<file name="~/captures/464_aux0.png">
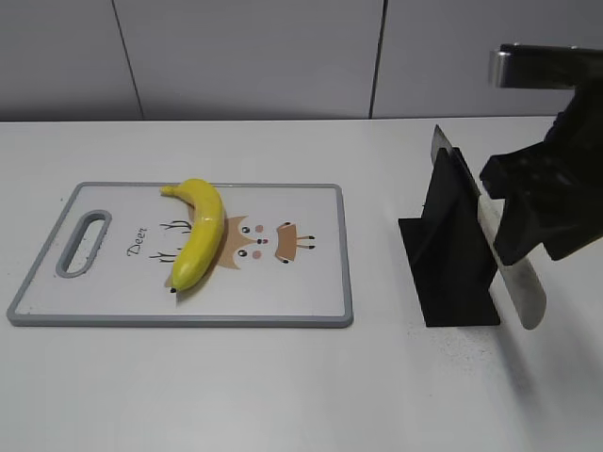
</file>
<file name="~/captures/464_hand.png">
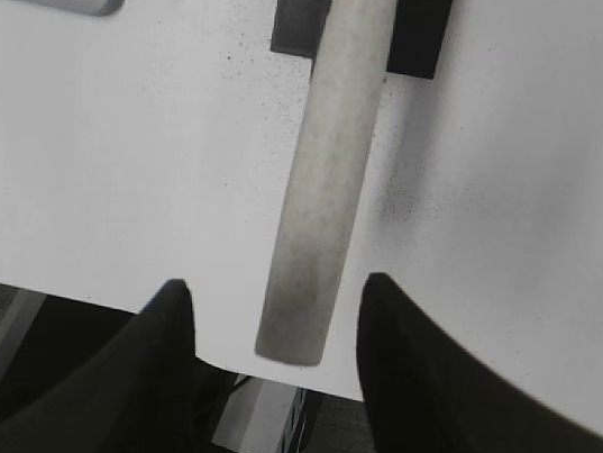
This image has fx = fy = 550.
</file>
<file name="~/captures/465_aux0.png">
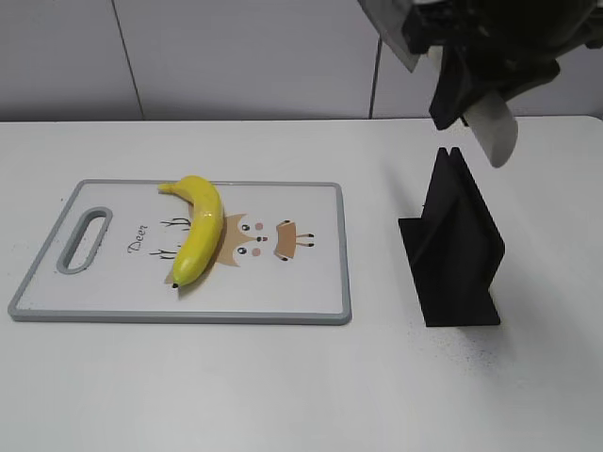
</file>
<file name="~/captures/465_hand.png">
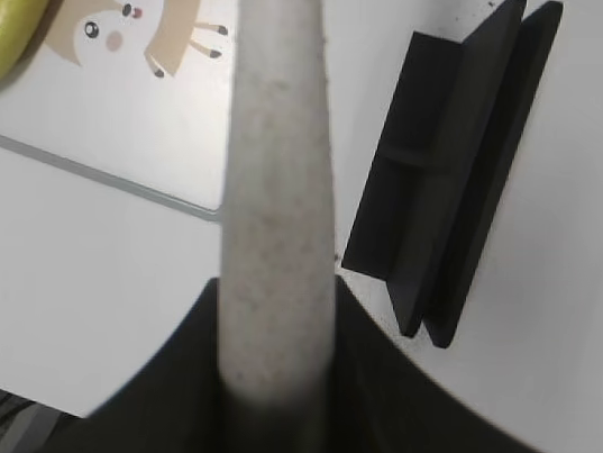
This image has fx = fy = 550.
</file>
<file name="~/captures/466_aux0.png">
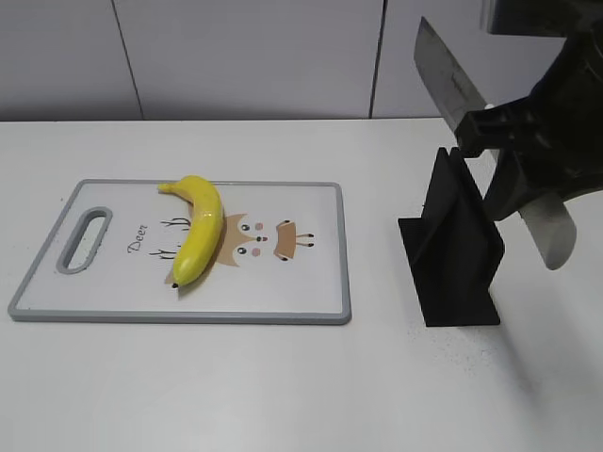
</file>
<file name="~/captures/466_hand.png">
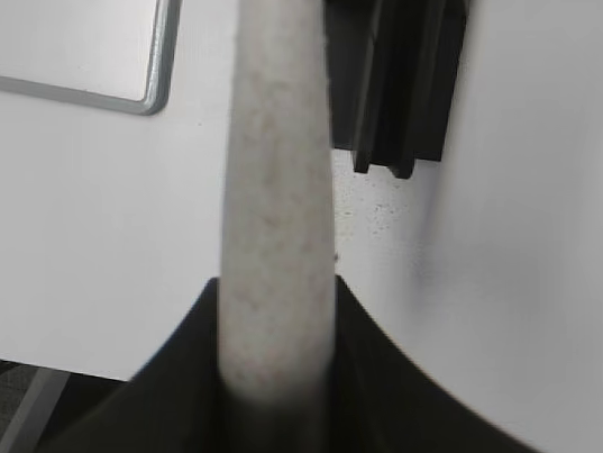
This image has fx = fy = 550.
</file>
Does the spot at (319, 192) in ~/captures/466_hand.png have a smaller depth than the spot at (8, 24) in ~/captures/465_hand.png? Yes
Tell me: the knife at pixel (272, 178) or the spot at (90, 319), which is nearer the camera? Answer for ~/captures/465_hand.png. The knife at pixel (272, 178)
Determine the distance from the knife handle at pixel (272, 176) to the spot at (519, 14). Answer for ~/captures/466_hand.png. Roughly 0.256 m
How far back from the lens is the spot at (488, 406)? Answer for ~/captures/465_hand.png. Roughly 0.367 m
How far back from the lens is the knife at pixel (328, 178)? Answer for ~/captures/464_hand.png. Roughly 0.134 m
